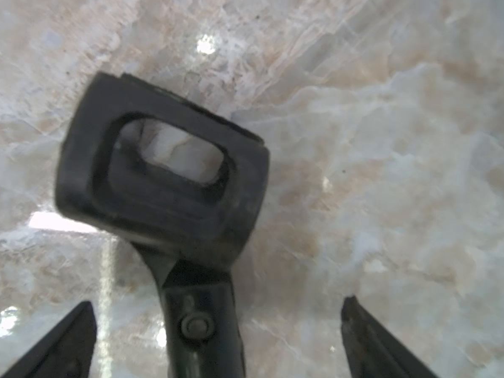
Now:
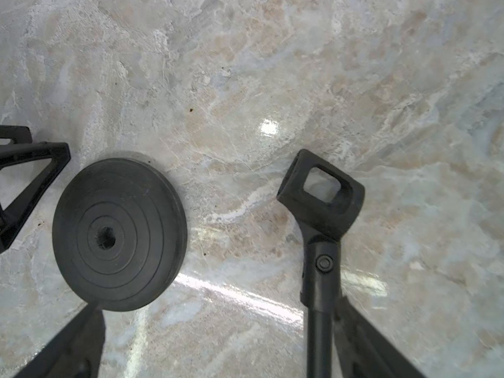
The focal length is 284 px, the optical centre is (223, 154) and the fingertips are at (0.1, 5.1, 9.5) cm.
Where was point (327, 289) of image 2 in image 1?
[209, 374]
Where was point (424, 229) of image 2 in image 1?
[391, 201]
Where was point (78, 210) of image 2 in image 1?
out of view
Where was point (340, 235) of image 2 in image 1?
[227, 261]
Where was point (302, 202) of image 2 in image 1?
[123, 218]
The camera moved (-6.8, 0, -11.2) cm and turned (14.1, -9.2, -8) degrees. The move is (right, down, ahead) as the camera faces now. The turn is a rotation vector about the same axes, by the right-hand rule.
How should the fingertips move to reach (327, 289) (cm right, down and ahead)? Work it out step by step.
Match in image 1: (209, 374)
Lens distortion: small
Corrected for the turn = (209, 374) rotated by (-14.1, 9.2, 8) degrees = (213, 512)
Disparity in y = 512 - 289 = 223 px
Pixels from centre = 512 - 154 = 358 px
Depth = (focal length * move down - pixels from centre * move ahead) / disparity = (284 * 0 - 358 * (-11.2)) / 223 = (0 - (-4009.6)) / 223 = 4009.6 / 223 = 18.0 cm
Right of the camera ≈ 6.7 cm
Down from the camera ≈ 8.0 cm
From the fingertips = (right, down, depth) - fingertips = (6.7, 8.0, 18.0) - (0.1, 5.1, 9.5) = (6.6, 2.9, 8.5) cm
Would the fingertips close on that exact spot? no
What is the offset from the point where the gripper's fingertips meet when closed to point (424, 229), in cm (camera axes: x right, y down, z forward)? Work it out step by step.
Match in image 1: (391, 201)
Lens distortion: small
Corrected for the turn = (391, 201) rotated by (-14.1, 9.2, 8) degrees = (464, 322)
Disparity in y = 322 - 229 = 93 px
Pixels from centre = 322 - 154 = 168 px
Depth = (focal length * move down - pixels from centre * move ahead) / disparity = (284 * 0 - 168 * (-11.2)) / 93 = (0 - (-1881.6)) / 93 = 1881.6 / 93 = 20.2 cm
Right of the camera ≈ 14.5 cm
Down from the camera ≈ 5.0 cm
From the fingertips = (right, down, depth) - fingertips = (14.5, 5.0, 20.2) - (0.1, 5.1, 9.5) = (14.4, -0.1, 10.7) cm
Would the fingertips close on that exact spot? no
